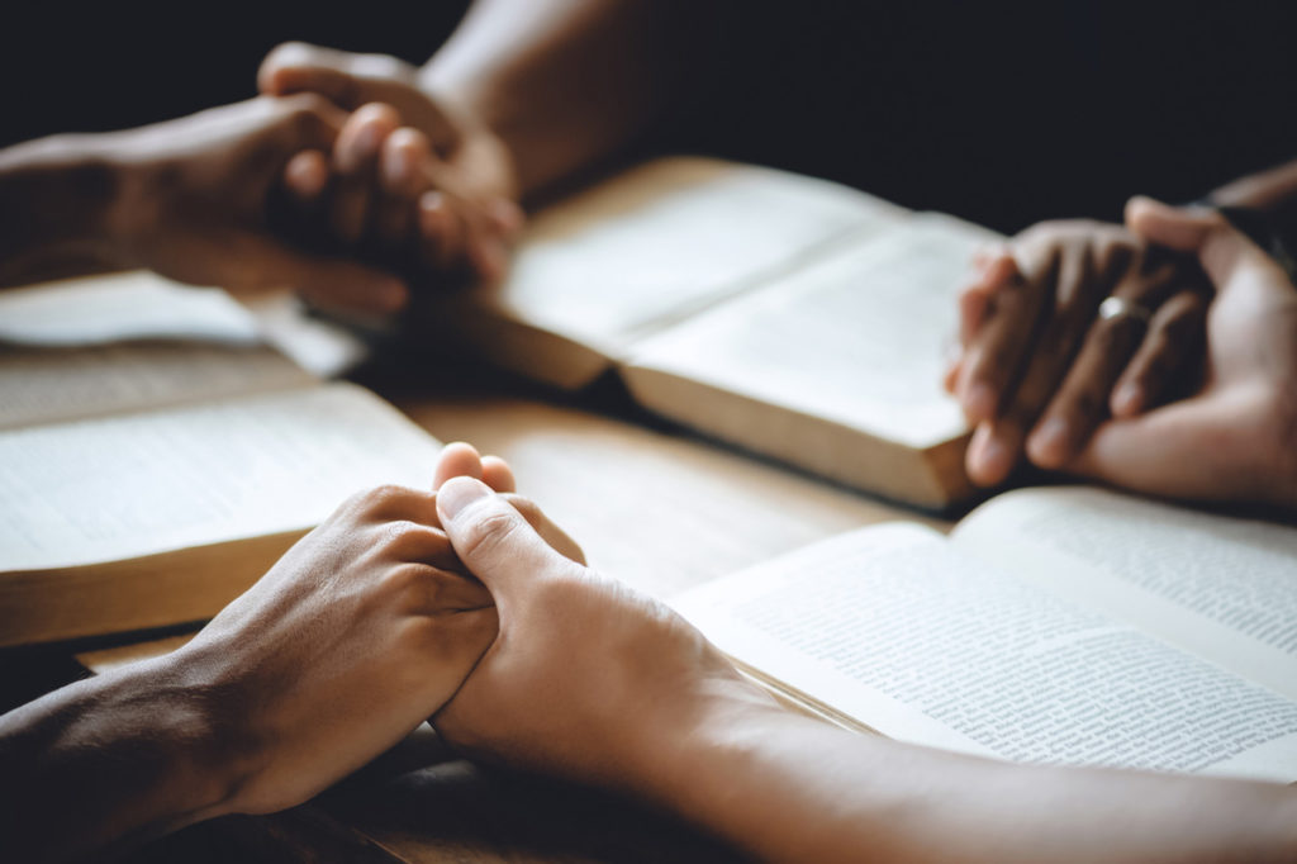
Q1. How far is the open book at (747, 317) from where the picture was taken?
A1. 78.7 centimeters.

